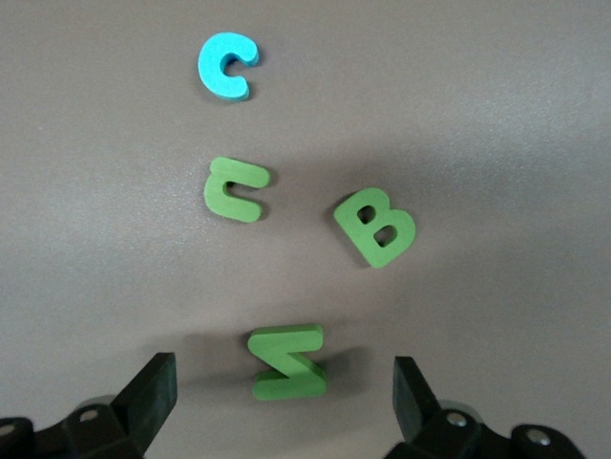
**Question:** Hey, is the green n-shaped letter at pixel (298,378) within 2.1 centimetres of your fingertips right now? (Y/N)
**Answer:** Y

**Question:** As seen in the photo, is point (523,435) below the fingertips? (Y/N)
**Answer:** Y.

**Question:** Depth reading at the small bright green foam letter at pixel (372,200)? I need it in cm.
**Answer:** Somewhere near 15.0 centimetres.

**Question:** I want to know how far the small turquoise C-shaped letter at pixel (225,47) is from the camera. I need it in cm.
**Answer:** About 14.4 centimetres from the camera.

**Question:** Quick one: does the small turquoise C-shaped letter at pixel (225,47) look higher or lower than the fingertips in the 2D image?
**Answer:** The small turquoise C-shaped letter at pixel (225,47) is higher in the 2D image.

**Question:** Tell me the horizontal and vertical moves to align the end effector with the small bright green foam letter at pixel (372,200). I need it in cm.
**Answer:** Slide 3.6 centimetres to the right and 7.7 centimetres up.

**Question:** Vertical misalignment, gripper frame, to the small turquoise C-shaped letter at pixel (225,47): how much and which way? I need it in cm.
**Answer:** Looks like 13.6 centimetres up.

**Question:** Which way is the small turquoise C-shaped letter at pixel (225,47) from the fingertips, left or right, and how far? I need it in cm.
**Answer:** About 2.2 centimetres to the left.

